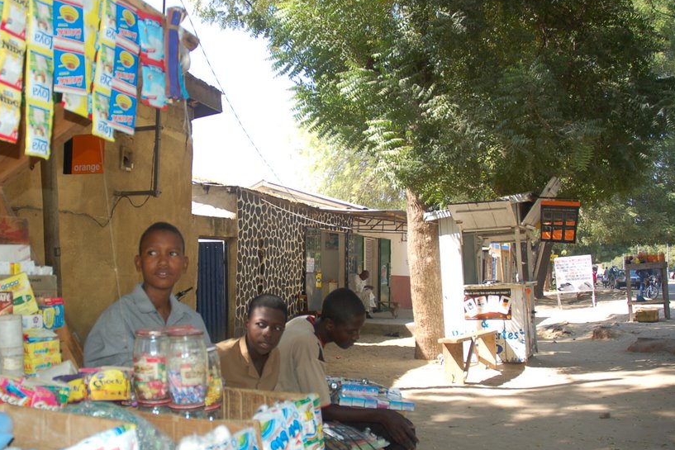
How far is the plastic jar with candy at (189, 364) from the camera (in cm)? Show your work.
Edges: (185, 327), (188, 411)
Physical size ≈ 30.0 cm
Size in pixels = sqrt((188 - 185)^2 + (411 - 327)^2) = 84 px
Focal length ≈ 620 px
Distance = focal length * physical size / size in pixels = 620 * 30.0 / 84 = 221.4 cm
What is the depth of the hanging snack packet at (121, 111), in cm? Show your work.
Edges: (124, 92), (121, 132)
Physical size ≈ 26.2 cm
Size in pixels = sqrt((124 - 121)^2 + (132 - 92)^2) = 40 px
Distance = focal length * physical size / size in pixels = 620 * 26.2 / 40 = 406.1 cm
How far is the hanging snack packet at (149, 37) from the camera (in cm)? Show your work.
Edges: (149, 13), (153, 64)
Physical size ≈ 34.9 cm
Size in pixels = sqrt((153 - 149)^2 + (64 - 13)^2) = 51 px
Distance = focal length * physical size / size in pixels = 620 * 34.9 / 51 = 424.3 cm
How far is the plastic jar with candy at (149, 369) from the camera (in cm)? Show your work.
Edges: (147, 329), (152, 408)
Physical size ≈ 28.5 cm
Size in pixels = sqrt((152 - 147)^2 + (408 - 329)^2) = 79 px
Distance = focal length * physical size / size in pixels = 620 * 28.5 / 79 = 223.7 cm
